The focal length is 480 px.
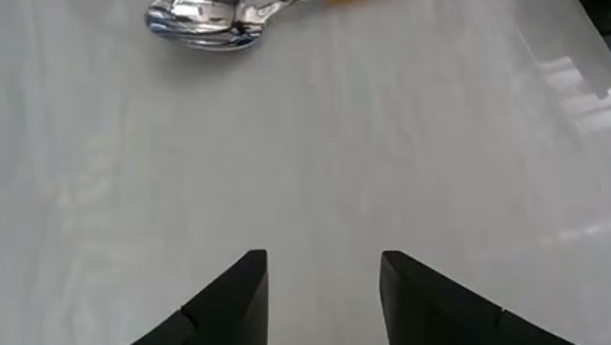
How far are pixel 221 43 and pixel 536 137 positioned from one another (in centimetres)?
16.6

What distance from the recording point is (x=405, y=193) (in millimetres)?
227

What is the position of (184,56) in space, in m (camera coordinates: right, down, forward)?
(-0.064, -0.060, 0.249)

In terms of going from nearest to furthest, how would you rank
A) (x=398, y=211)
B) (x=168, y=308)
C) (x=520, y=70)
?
(x=168, y=308), (x=398, y=211), (x=520, y=70)

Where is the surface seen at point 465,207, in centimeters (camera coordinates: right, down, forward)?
(7.5, 1.6, 22.7)

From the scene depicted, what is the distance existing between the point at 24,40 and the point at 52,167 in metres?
0.078

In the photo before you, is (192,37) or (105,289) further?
(192,37)

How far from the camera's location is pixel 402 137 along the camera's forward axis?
0.240 meters

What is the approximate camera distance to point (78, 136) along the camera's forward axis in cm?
22.4

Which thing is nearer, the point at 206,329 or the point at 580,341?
the point at 206,329

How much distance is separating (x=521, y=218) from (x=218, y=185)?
5.61 inches

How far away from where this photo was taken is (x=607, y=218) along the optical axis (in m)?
0.231

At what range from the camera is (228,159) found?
0.226 m

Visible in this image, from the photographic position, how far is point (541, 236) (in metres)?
0.224

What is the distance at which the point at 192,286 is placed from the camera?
0.200 metres

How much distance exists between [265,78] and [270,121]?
26 mm

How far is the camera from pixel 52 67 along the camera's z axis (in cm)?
23.9
